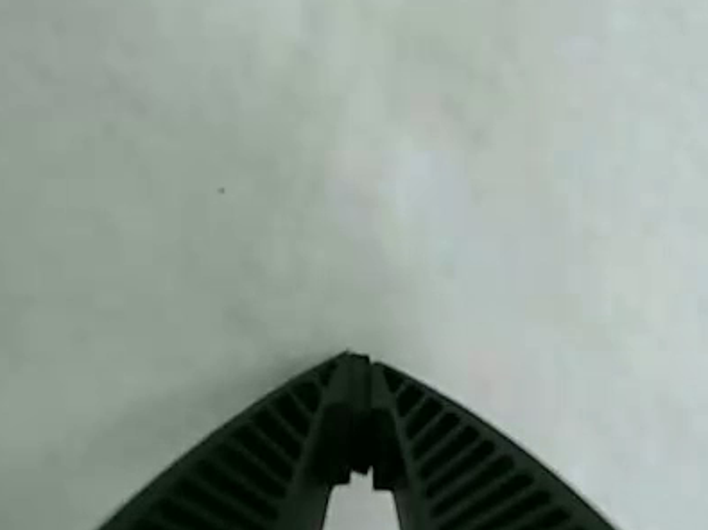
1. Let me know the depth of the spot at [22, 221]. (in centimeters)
12.6 centimeters.
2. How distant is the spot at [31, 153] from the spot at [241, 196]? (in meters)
0.032 meters.
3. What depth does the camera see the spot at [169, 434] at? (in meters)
0.131 meters.
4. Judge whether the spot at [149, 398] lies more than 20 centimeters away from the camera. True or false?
False.
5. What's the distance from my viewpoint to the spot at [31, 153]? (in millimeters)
124 millimeters.
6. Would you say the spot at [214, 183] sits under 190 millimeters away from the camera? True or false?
True.
